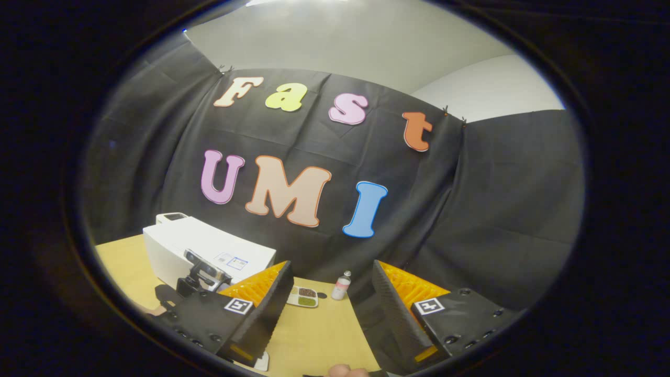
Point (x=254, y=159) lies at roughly 0.75 m from the camera.
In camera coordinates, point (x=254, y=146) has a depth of 0.75 m.
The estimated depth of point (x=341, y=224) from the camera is 0.78 m.
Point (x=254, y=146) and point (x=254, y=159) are 0.08 m apart.
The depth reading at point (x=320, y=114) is 0.77 m.
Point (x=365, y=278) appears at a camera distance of 0.80 m.
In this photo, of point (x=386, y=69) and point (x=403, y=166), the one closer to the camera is point (x=403, y=166).
